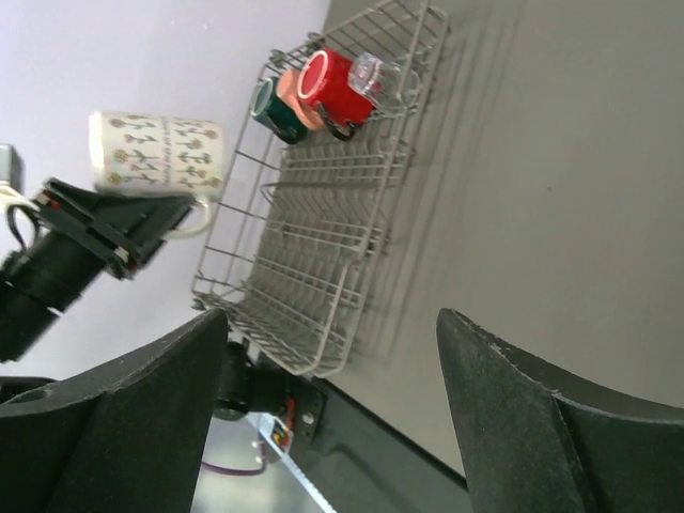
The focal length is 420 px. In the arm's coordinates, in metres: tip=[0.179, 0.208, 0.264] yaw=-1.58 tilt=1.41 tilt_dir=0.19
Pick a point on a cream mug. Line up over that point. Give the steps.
Cream mug: pixel (143, 154)
Where the gripper would land: (610, 384)
Gap right in the picture ~ -0.241 m
Gap up in the picture ~ 0.208 m
Picture right, in the arm's axes = (cos(yaw), sin(yaw)) = (cos(-1.58), sin(-1.58)) = (-0.009, -1.000)
Picture up, in the arm's axes = (-sin(yaw), cos(yaw)) = (1.000, -0.009)
Move = gap right * picture right + gap up * picture up = -0.241 * (-0.009, -1.000) + 0.208 * (1.000, -0.009) = (0.210, 0.239) m
New position = tip + move = (0.179, 0.208) + (0.210, 0.239) = (0.389, 0.447) m
Length of the move = sqrt(0.210**2 + 0.239**2) = 0.318 m
Already lined up (within 0.02 m)? 0.318 >= 0.02, so no
